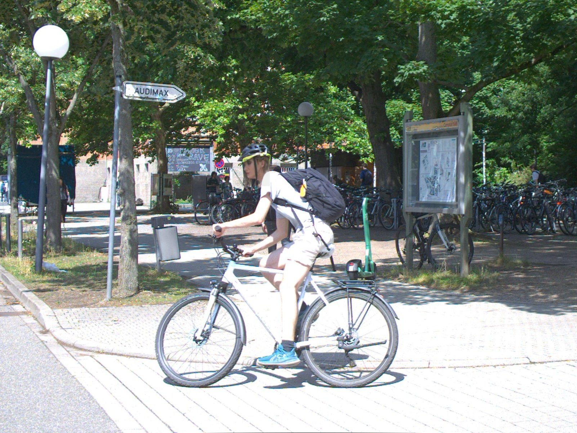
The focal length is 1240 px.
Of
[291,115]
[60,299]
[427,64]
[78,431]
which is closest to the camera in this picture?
[78,431]

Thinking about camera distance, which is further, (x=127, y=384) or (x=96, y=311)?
(x=96, y=311)

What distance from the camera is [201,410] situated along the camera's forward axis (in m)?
8.33

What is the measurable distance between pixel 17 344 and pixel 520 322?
4.89 meters

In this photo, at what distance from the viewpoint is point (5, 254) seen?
24.5 m

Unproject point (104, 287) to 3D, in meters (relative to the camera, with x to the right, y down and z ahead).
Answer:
(-2.45, 0.94, 16.55)

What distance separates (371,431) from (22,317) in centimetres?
778

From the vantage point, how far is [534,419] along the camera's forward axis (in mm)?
7724

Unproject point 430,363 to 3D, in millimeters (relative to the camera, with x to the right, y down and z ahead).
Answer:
(1123, 1155, 9774)

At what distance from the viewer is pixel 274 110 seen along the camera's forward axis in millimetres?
51613

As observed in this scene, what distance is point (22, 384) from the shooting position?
946cm

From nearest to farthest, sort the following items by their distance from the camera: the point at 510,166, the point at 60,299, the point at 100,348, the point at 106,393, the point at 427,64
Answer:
1. the point at 106,393
2. the point at 100,348
3. the point at 60,299
4. the point at 427,64
5. the point at 510,166

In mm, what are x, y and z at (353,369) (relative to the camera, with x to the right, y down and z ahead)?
(461, 1077, 8754)

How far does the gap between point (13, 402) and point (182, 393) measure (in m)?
1.20

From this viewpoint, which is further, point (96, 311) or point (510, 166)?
point (510, 166)

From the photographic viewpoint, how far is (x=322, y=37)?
23535mm

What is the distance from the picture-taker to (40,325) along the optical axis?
13.6 m

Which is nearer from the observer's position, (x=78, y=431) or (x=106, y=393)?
(x=78, y=431)

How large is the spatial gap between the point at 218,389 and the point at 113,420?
3.83 ft

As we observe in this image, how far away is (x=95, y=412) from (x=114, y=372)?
5.60 ft

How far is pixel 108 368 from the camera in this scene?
10.3 meters

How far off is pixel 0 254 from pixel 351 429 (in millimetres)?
18551

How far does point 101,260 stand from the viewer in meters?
22.0
